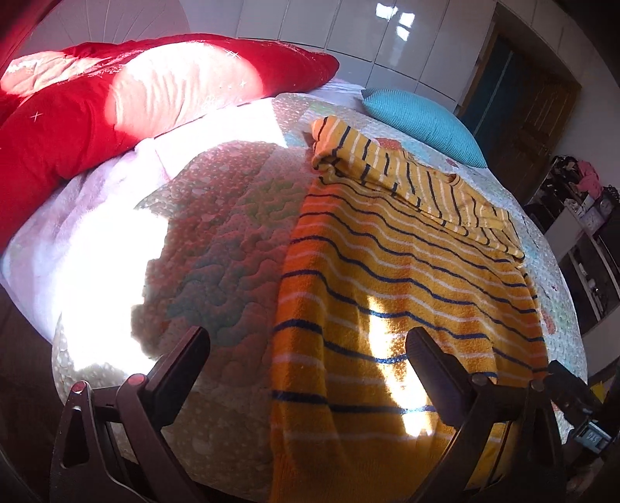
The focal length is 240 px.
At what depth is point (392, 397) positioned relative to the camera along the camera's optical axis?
0.14 meters

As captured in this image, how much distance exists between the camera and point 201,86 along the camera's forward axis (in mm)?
296

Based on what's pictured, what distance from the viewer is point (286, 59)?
1.608 feet

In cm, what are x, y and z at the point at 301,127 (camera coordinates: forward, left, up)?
(44.4, 1.4, 27.2)

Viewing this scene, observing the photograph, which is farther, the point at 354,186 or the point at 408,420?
the point at 354,186

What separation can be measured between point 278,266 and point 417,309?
12.6cm

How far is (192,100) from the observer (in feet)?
0.97

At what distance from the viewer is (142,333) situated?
133 millimetres

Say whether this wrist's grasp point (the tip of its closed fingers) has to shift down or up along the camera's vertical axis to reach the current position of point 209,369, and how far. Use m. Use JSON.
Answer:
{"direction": "down", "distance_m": 0.037}

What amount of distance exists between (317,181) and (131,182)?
0.835 feet

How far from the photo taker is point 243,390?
131 millimetres

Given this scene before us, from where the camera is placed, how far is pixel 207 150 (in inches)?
11.94

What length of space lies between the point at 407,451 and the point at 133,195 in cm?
37.0

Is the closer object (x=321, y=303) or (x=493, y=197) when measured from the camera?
(x=321, y=303)

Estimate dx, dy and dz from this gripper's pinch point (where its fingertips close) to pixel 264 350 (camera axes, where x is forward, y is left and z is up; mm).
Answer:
(21, 29, -27)

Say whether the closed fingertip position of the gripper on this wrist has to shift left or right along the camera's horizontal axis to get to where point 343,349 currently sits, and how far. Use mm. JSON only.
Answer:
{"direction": "right", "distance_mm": 25}

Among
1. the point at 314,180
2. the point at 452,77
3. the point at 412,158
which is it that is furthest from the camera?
the point at 452,77

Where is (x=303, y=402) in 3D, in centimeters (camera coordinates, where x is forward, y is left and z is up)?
(11.1, 0.2, -7.7)

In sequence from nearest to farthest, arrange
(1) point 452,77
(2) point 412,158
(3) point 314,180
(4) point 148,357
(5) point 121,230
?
(4) point 148,357
(5) point 121,230
(3) point 314,180
(2) point 412,158
(1) point 452,77

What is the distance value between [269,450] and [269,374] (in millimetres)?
53

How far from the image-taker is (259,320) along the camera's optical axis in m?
0.16

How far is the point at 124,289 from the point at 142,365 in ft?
0.22

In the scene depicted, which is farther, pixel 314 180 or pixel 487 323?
pixel 314 180

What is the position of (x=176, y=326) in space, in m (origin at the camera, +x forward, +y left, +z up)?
(0.144, 0.092, -0.048)

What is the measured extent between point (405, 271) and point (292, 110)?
49.8 cm

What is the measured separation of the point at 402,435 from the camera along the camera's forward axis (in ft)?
0.40

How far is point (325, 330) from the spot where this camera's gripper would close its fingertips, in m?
0.03
